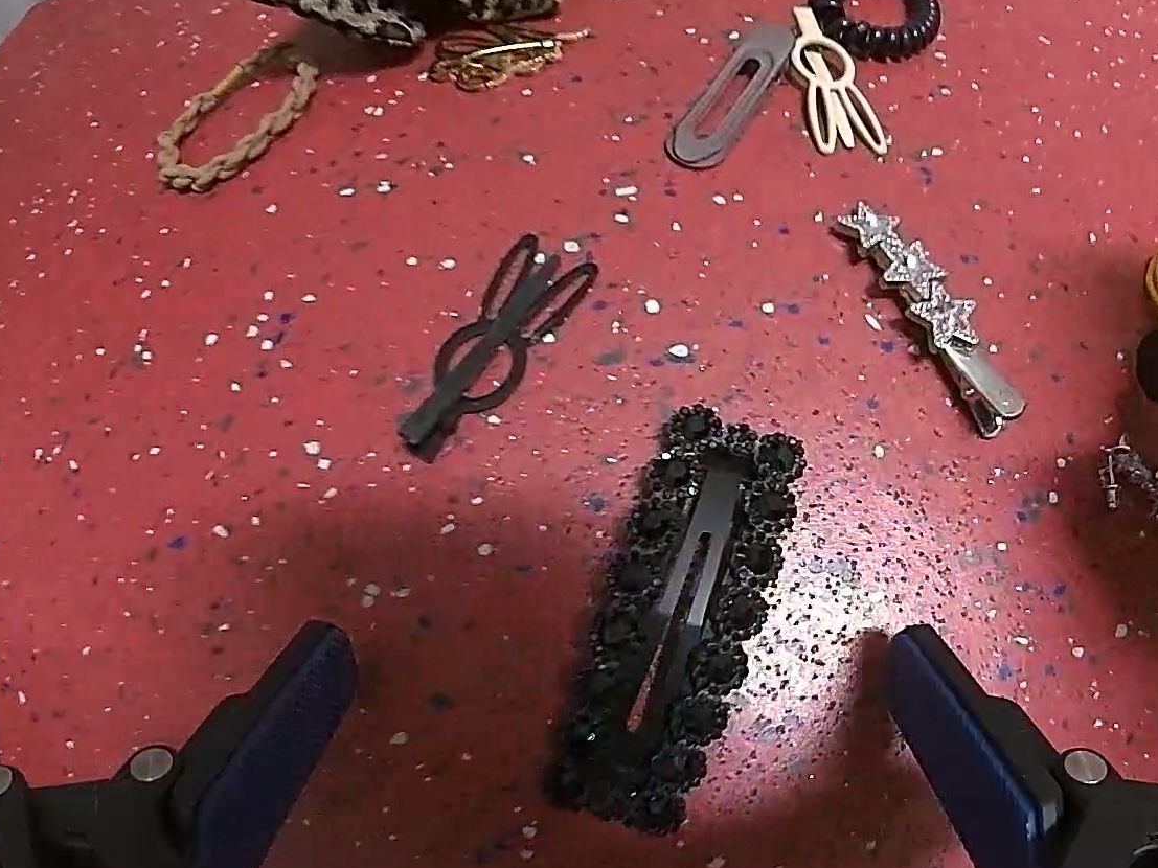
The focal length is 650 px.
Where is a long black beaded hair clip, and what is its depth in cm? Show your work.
Location: (695, 561)
Edge pixels: (606, 597), (745, 642)
Size in pixels = sqrt((745 - 606)**2 + (642 - 597)**2) = 146 px
Actual size ~ 2.7 cm
Depth = focal length * actual size / size in pixels = 650 * 2.7 / 146 = 12.0 cm
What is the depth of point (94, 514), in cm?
12.6
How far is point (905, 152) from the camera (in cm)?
15.3
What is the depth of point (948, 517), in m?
0.125
